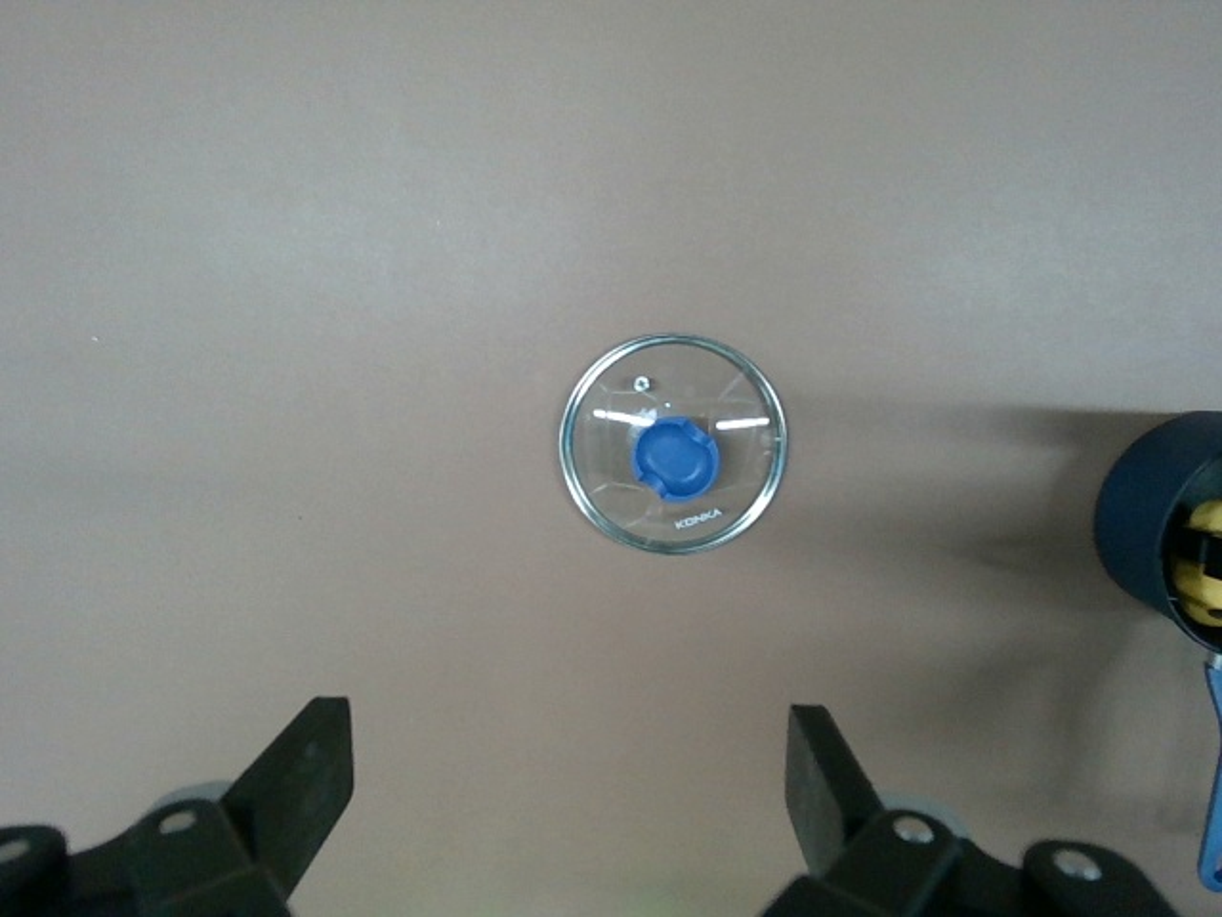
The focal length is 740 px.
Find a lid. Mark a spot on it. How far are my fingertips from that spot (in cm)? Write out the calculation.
Where the fingertips would meet: pixel (570, 746), depth ~ 16.4 cm
Lid: pixel (673, 442), depth ~ 52.4 cm
Forward = object depth - fingertip depth = 52.4 - 16.4 = 36.0 cm
Right of the fingertips ~ 5.0 cm
Down from the fingertips ~ -7.9 cm
Straight-line distance = sqrt(forward**2 + right**2 + down**2) = sqrt(36.0**2 + 5.0**2 + (-7.9)**2) = 37.2 cm
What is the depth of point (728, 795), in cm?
63.3
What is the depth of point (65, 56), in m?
0.535
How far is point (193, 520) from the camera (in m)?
0.602
